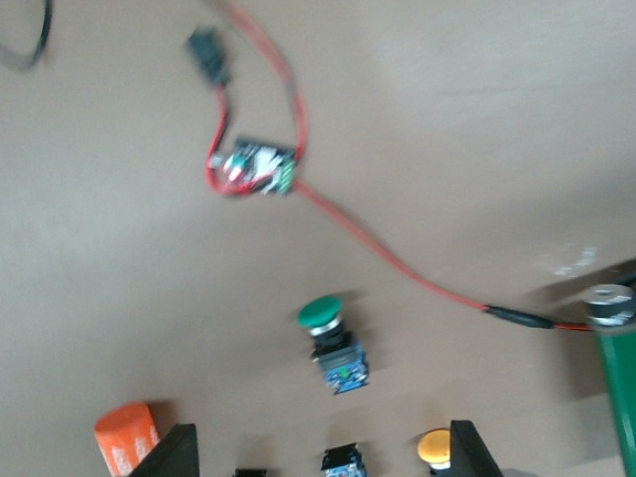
Q: How far is it from the fingertips to the green button @ (x=331, y=345)?
(A) 0.323 m
(B) 0.193 m
A: B
Q: Distance the end effector must still advance to draw even with the yellow button @ (x=435, y=456)?
(A) 0.045 m
(B) 0.200 m
(C) 0.095 m
(D) 0.421 m
A: B
Q: Is the small circuit board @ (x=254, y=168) positioned to the left or right of the gripper in this frame?
(A) right
(B) left
A: B
Q: How far away from the fingertips is the orange cylinder?
(A) 0.064 m
(B) 0.295 m
(C) 0.633 m
(D) 0.138 m
A: B
Q: Tell me the along-axis distance from the gripper's tips to the small circuit board.
(A) 0.175 m
(B) 0.327 m
A: A
Q: Need to align with the yellow button @ (x=435, y=456): what's my horizontal and vertical correction?
(A) left 0.082 m and up 0.120 m
(B) right 0.082 m and down 0.120 m
(C) left 0.082 m and down 0.120 m
(D) right 0.082 m and up 0.120 m
A: B
